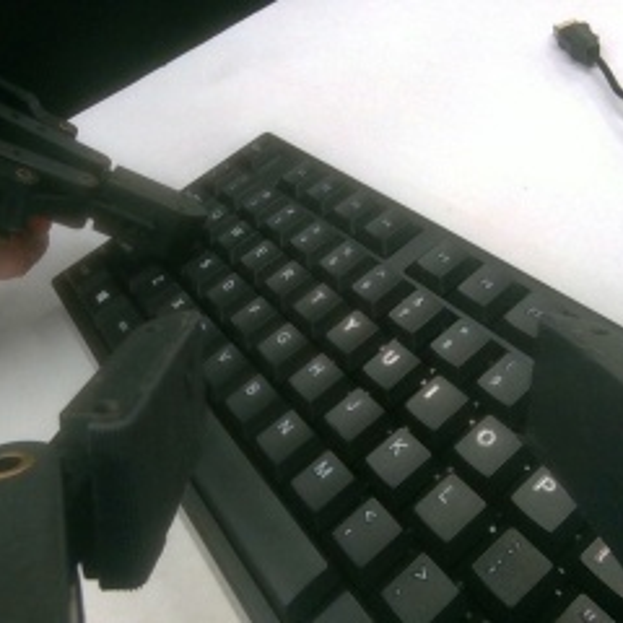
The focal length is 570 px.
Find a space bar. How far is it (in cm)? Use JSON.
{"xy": [284, 561], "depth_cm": 14.3}
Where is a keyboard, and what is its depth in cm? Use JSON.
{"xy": [380, 507], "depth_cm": 14.4}
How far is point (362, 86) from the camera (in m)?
0.331
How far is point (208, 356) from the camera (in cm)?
19.8
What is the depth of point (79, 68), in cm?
44.9
